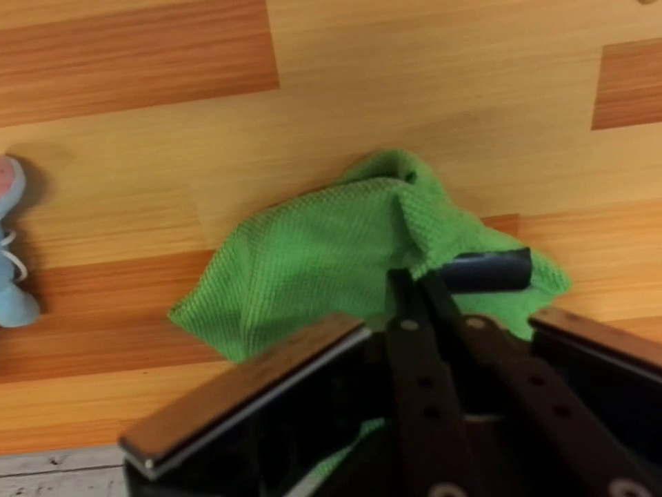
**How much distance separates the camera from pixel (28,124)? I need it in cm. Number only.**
18.2

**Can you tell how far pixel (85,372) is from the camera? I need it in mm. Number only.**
244

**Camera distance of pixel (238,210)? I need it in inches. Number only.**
7.8

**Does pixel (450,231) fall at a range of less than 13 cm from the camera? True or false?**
false

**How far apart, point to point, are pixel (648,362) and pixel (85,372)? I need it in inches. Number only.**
9.2

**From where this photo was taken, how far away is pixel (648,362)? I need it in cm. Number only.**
10.6

